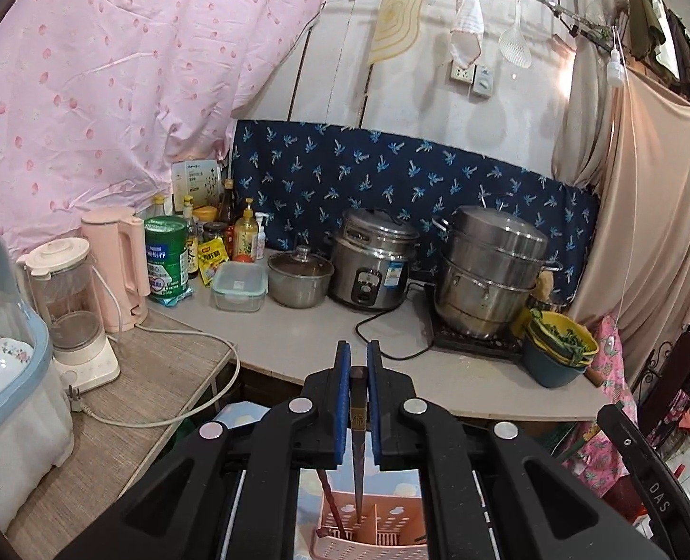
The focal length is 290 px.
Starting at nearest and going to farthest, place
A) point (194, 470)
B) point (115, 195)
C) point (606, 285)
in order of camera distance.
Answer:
point (194, 470)
point (115, 195)
point (606, 285)

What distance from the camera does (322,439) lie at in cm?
7.3

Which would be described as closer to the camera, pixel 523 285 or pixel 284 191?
pixel 523 285

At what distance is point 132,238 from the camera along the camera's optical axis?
0.43m

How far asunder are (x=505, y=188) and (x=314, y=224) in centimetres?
71.7

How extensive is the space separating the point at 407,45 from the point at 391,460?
3.044 ft

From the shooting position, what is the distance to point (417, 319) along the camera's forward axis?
34.29 inches

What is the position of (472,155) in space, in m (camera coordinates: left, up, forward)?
(-0.433, 0.424, 0.865)

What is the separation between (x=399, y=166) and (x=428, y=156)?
0.11 m

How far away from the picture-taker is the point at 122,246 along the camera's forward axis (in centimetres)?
43.6

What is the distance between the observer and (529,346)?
0.67 metres

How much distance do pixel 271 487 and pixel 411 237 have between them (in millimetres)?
792

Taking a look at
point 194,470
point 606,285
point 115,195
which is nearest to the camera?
point 194,470

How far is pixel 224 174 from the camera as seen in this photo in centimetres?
104.8

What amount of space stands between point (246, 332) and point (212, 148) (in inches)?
27.31

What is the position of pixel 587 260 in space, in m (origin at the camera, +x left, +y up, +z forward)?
(-0.901, 0.065, 0.813)

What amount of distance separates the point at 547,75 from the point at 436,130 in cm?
60.8

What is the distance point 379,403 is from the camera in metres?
0.09

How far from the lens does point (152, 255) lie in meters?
0.59

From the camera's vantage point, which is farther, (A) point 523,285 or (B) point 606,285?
(B) point 606,285

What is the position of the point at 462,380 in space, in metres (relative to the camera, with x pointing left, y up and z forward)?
(-0.277, -0.241, 0.629)

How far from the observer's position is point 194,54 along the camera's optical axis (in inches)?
22.78

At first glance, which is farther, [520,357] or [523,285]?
[520,357]
